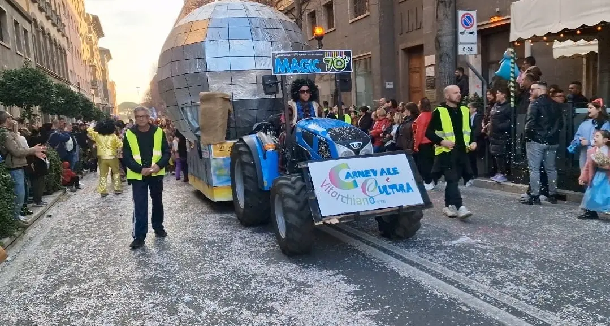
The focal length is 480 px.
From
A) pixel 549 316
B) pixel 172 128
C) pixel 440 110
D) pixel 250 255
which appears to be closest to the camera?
pixel 549 316

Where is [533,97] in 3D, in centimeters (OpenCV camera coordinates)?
(340, -98, 714)

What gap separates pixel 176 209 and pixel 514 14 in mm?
6675

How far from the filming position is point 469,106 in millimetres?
9422

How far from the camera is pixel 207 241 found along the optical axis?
5926 millimetres

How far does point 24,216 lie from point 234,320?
569 cm

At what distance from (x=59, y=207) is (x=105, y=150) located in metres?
1.55

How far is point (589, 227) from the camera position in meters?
5.70

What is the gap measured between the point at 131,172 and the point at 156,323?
266 cm

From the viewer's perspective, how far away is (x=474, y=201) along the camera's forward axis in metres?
7.55

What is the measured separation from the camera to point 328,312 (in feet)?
12.0

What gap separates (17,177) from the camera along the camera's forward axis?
725 centimetres

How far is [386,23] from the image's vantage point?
17641 mm

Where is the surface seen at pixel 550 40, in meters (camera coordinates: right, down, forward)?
(5.10, -2.53, 9.97)

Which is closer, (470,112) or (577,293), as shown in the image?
(577,293)

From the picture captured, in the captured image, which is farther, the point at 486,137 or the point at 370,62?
the point at 370,62

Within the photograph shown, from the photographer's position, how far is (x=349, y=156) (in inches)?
194

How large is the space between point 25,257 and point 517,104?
7.87 m

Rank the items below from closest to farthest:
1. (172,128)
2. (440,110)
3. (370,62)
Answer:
(440,110) → (172,128) → (370,62)

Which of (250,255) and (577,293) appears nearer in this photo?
(577,293)

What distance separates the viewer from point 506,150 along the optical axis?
847 cm

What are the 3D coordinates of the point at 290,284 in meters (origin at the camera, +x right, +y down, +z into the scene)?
(-0.13, 1.08, 4.28)

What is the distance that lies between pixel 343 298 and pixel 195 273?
1641 mm
